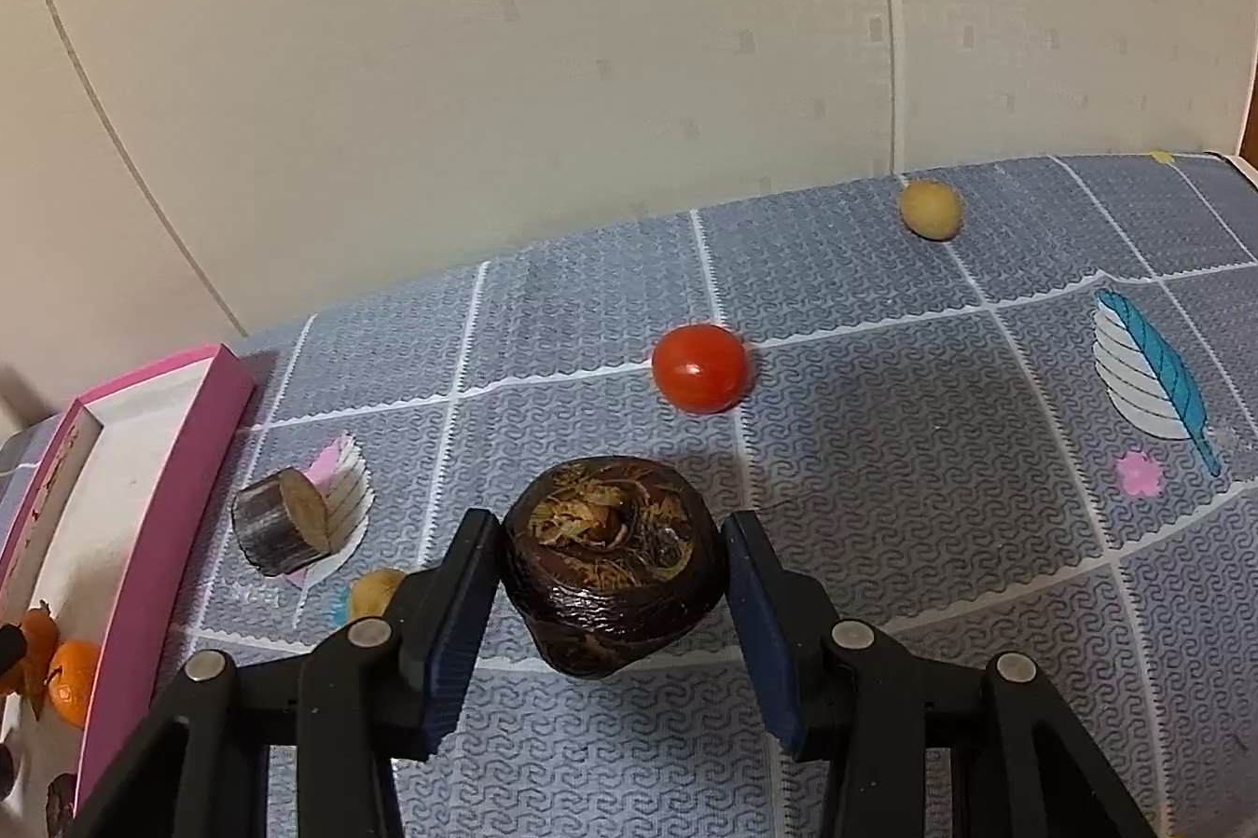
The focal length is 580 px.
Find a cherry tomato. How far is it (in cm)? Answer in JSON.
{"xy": [699, 368], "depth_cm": 16.8}
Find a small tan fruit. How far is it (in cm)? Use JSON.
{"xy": [371, 595], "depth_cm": 13.5}
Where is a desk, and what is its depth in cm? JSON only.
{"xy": [940, 469], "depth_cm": 14.5}
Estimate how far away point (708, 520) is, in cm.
11.4
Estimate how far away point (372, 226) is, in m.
0.265
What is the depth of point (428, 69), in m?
0.212
